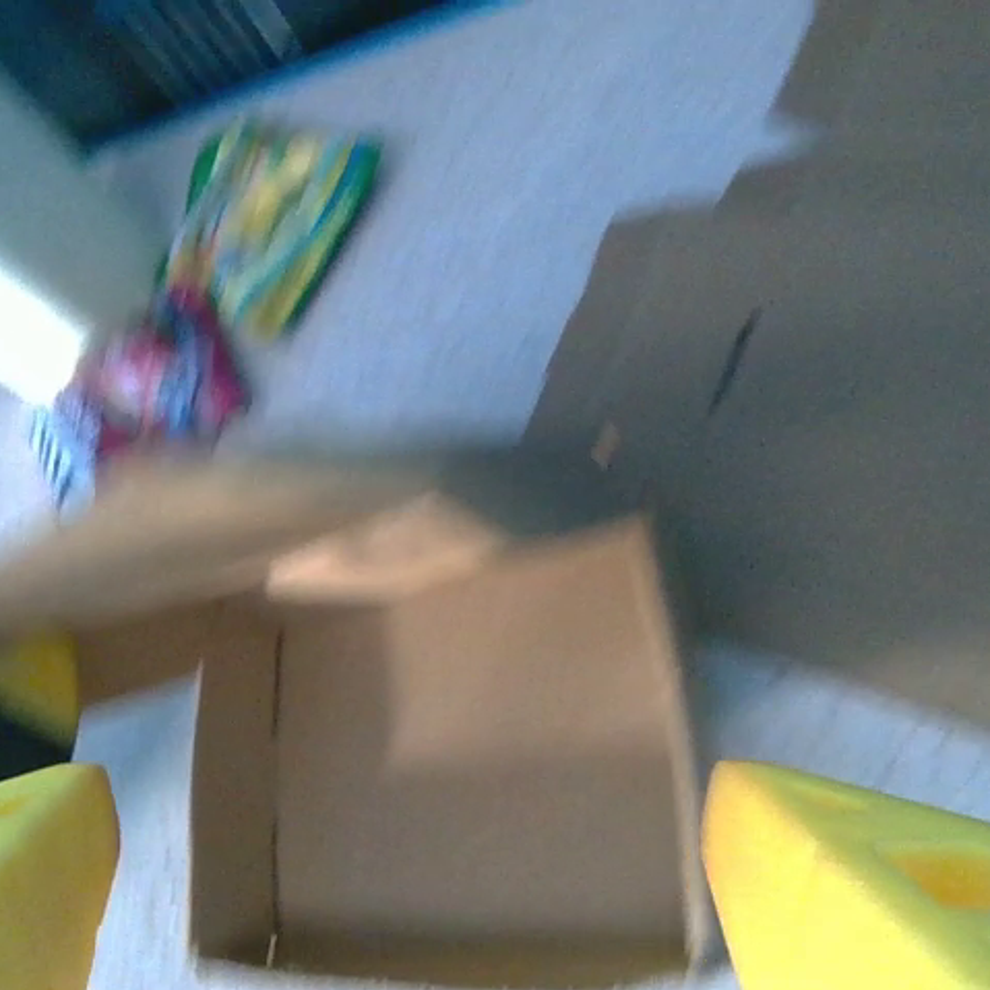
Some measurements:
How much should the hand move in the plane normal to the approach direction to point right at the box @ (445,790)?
Right by 17 mm, then down by 170 mm.

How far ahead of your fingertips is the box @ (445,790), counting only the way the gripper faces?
Approximately 168 mm.

